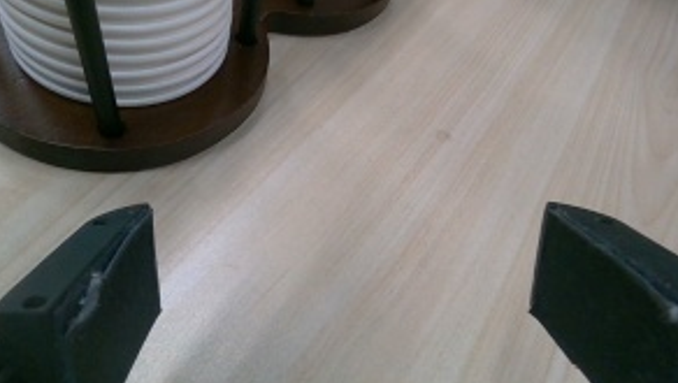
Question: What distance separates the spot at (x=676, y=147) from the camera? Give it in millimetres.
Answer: 236 mm

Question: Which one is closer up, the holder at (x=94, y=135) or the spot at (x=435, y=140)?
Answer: the holder at (x=94, y=135)

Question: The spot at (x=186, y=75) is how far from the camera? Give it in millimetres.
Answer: 158 mm

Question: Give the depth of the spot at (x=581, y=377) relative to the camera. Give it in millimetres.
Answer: 153 mm

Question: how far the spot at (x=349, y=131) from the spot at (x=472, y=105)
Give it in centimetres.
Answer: 6.0 cm

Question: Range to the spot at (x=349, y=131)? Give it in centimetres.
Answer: 19.0 cm

